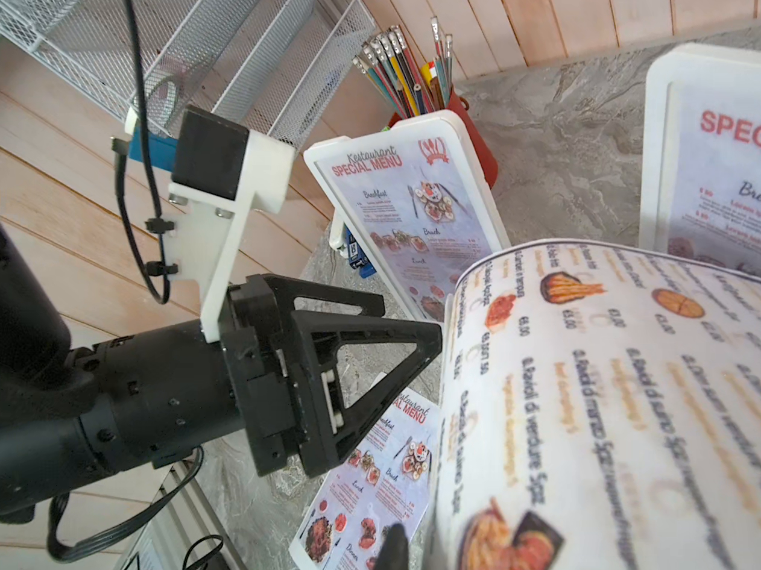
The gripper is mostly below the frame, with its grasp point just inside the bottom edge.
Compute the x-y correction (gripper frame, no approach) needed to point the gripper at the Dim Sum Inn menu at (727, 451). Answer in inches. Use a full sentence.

The alignment correction needed for the Dim Sum Inn menu at (727, 451) in the gripper's frame is 2.5 in right and 0.8 in up.

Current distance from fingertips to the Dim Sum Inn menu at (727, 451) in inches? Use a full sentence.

Measured from the fingertips, the Dim Sum Inn menu at (727, 451) is 2.7 in away.

